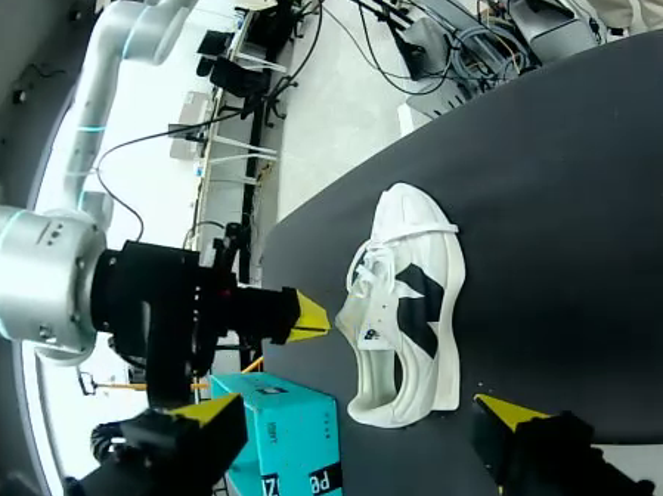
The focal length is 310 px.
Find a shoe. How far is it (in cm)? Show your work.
Pixel: (408, 269)
Endpoints: (345, 303), (453, 308)
Size in the image = sqrt((453 - 345)^2 + (308 - 303)^2) = 108 px
Real size ≈ 12.1 cm
Distance from the camera = focal length * real size / size in the image = 310 * 12.1 / 108 = 34.7 cm
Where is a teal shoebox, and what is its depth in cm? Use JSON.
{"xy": [285, 479], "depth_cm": 45.5}
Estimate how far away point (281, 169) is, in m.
2.84
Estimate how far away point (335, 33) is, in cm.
220.7
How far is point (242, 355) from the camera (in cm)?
313.2
